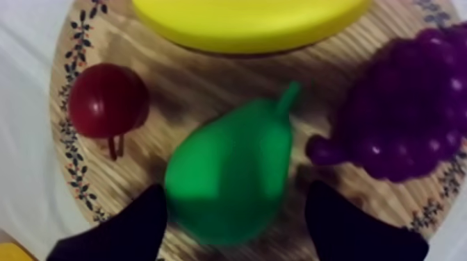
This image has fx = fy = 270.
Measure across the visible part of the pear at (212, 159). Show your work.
Physical size ≈ 6.0 cm
Opposite edges: (172, 154), (288, 169)
Size in pixels = √((288 - 172)² + (169 - 154)²) = 117 px
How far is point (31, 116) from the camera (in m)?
0.216
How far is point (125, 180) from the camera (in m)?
0.197
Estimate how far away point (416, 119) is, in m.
0.102
